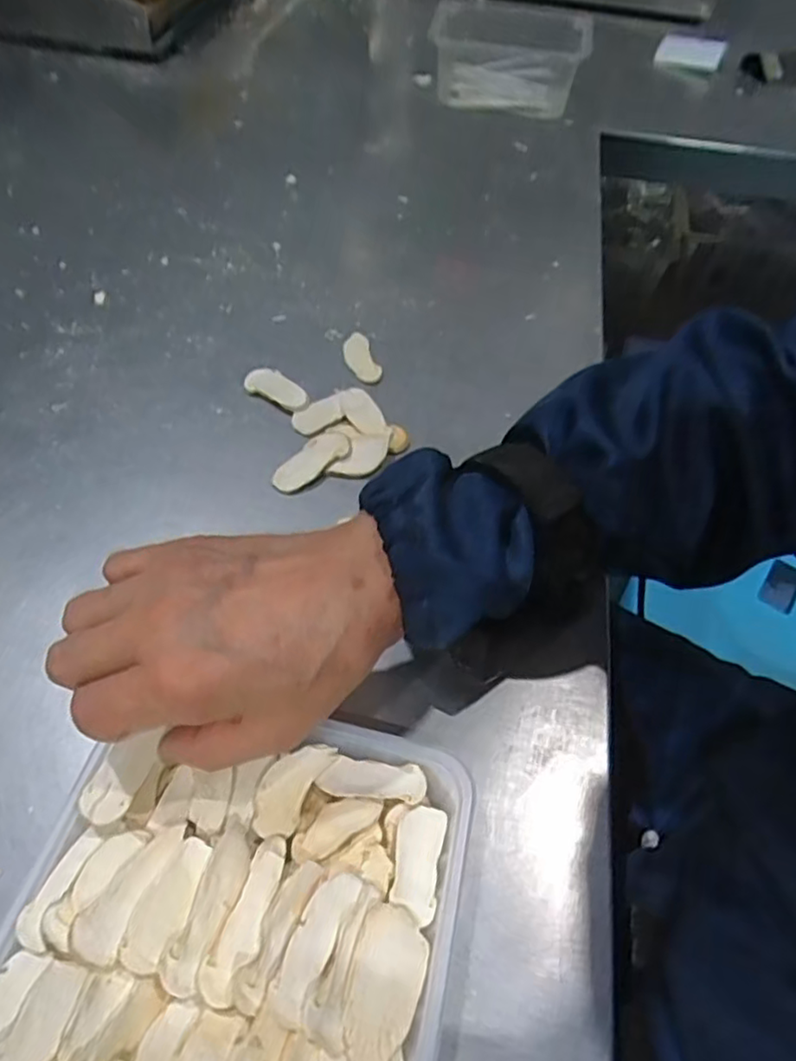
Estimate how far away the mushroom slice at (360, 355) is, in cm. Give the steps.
Endpoints: (352, 333), (376, 383)
True span ≈ 4.0 cm
Apparent span = √((376 - 352)² + (383 - 333)²) = 55 px
Focal length ≈ 650 px
Depth = focal length · true span / apparent span = 650 · 4.0 / 55 = 47.3 cm
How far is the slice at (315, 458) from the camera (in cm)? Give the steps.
Endpoints: (276, 489), (344, 434)
True span ≈ 5.4 cm
Apparent span = √((344 - 276)² + (489 - 434)²) = 87 px
Depth = focal length · true span / apparent span = 650 · 5.4 / 87 = 40.3 cm
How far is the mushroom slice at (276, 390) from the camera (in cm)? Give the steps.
Endpoints: (246, 375), (307, 403)
True span ≈ 4.5 cm
Apparent span = √((307 - 246)² + (403 - 375)²) = 67 px
Depth = focal length · true span / apparent span = 650 · 4.5 / 67 = 43.7 cm
